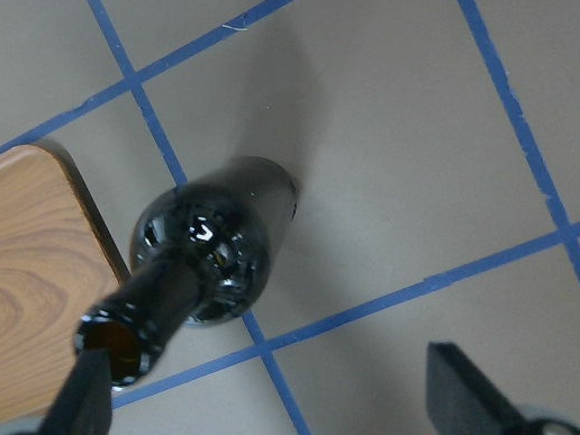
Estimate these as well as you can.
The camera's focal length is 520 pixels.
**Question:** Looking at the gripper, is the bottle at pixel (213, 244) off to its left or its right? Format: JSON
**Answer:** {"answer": "left"}

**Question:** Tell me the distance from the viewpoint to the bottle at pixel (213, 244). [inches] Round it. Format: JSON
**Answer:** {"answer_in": 9}

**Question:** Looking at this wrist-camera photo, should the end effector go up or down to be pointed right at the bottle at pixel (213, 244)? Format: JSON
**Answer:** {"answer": "up"}

